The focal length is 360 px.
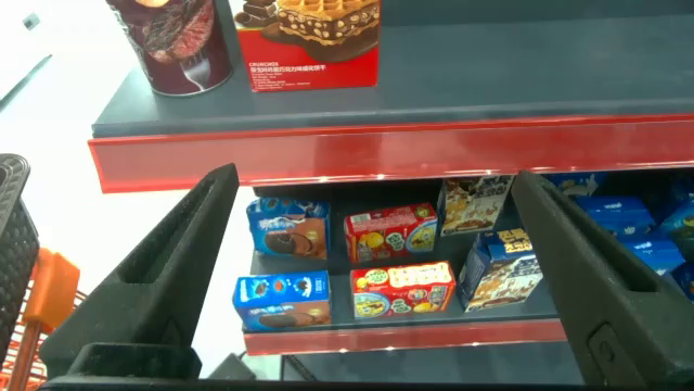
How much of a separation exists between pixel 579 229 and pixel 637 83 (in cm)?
21.9

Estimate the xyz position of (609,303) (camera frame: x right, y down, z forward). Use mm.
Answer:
(59, 23, 79)

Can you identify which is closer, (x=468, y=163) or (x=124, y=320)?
(x=124, y=320)

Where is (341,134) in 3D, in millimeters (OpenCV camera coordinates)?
(-4, -40, 216)

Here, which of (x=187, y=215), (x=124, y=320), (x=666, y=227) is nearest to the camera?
(x=124, y=320)

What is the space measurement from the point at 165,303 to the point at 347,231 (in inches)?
15.98

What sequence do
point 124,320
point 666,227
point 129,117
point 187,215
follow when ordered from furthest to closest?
point 666,227 → point 129,117 → point 187,215 → point 124,320

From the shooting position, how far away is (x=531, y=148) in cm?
23.2

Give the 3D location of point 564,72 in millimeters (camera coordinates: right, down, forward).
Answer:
(155, -91, 252)

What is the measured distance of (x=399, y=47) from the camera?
27.4 cm

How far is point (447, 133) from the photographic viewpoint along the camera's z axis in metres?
0.223

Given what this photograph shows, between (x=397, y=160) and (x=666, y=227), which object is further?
(x=666, y=227)

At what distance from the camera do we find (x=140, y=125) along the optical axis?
216 mm

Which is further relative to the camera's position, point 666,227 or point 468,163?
point 666,227

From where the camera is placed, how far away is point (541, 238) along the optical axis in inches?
4.28

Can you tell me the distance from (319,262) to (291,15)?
0.358 meters

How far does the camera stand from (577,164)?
242mm

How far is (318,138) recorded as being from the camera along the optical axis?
0.217 metres

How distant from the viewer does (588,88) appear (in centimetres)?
23.9

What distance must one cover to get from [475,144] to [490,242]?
0.202 meters

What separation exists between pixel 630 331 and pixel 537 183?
0.054 metres

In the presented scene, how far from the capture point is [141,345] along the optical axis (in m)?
0.066

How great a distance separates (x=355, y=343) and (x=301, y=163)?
323 mm
